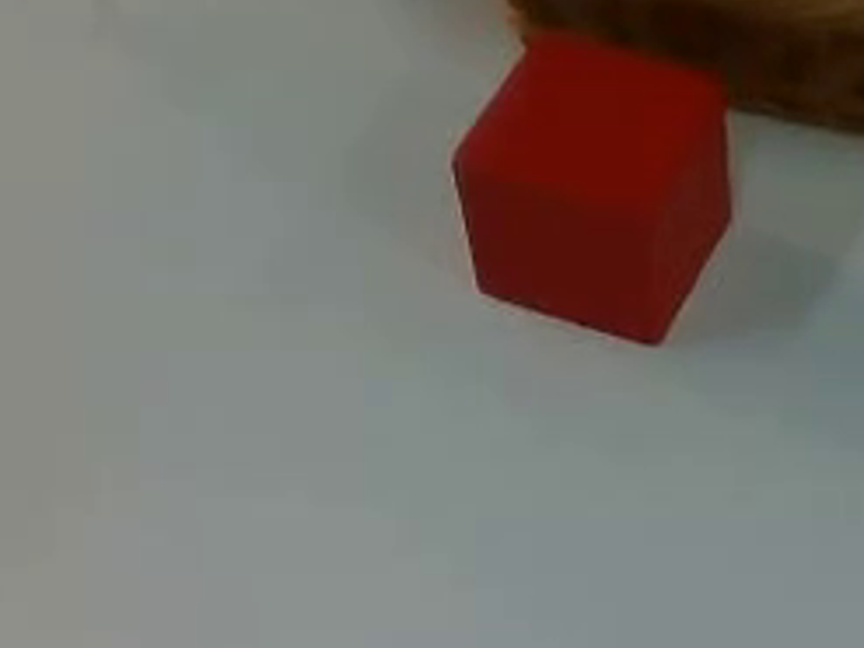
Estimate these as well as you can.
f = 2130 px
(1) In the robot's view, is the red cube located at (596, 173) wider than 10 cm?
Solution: No
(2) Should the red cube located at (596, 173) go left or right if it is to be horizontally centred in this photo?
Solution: Left
